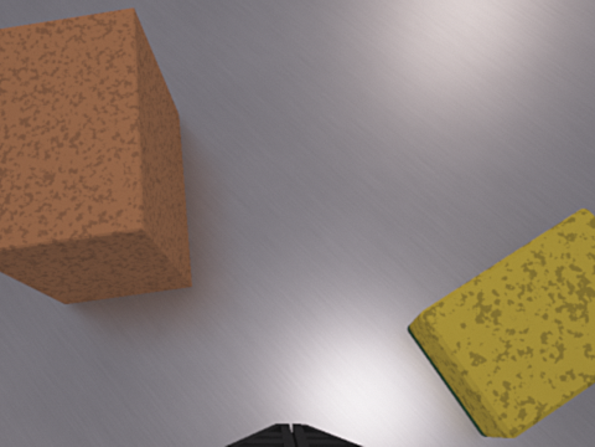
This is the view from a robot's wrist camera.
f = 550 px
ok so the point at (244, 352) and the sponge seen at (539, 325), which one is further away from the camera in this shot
point at (244, 352)
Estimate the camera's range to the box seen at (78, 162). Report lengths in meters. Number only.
0.208
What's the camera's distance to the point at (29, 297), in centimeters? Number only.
28.2
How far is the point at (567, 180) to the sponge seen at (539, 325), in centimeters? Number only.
10.0
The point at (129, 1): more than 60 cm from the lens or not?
no
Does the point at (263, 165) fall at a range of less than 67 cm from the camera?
yes
